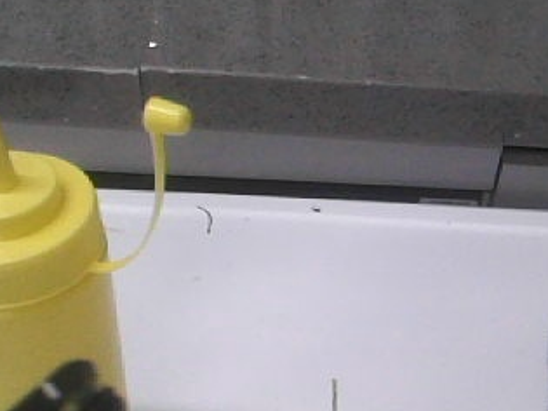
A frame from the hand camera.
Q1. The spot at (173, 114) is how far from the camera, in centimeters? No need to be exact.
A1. 25 cm

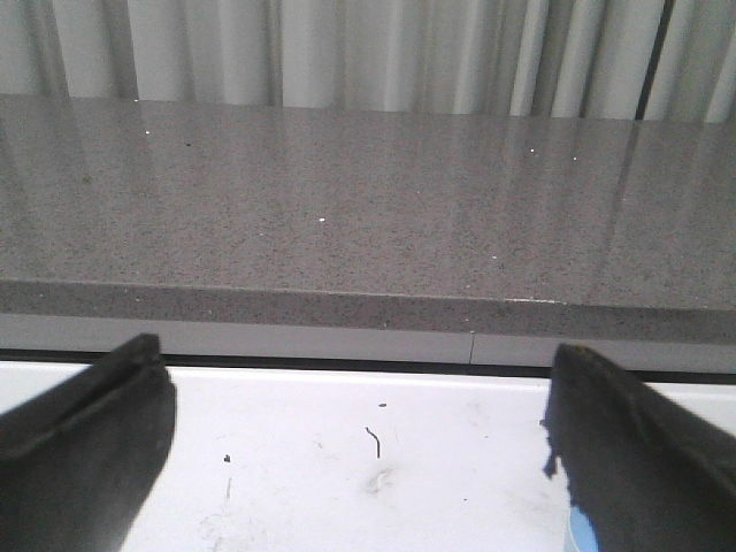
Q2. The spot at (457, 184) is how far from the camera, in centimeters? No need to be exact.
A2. 77 cm

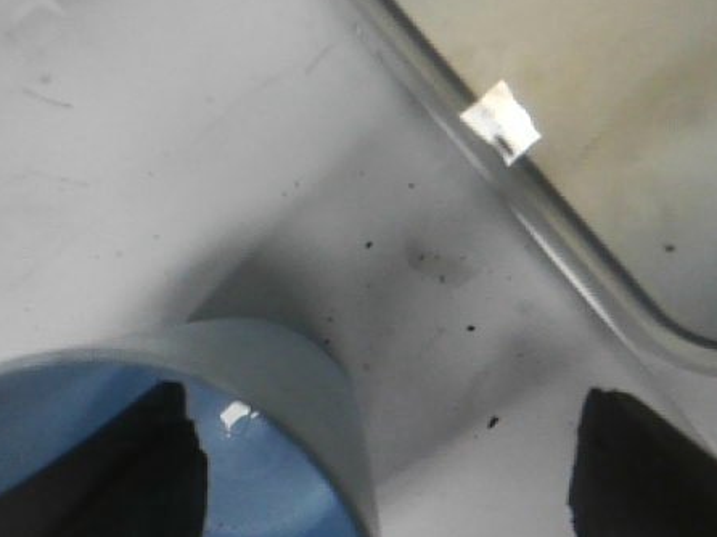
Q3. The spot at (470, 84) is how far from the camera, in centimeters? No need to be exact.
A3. 14 cm

